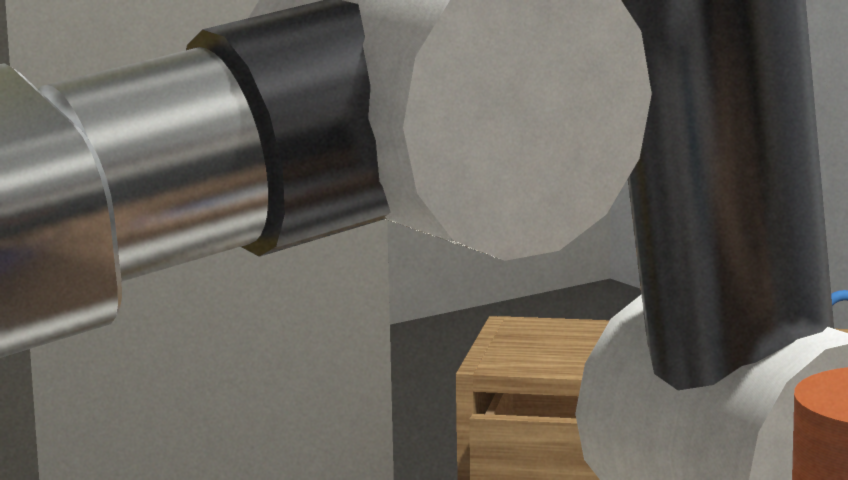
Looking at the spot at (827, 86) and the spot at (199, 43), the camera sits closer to the spot at (199, 43).
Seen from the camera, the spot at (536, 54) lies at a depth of 57.6 cm.
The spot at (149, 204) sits 54.6 cm from the camera.
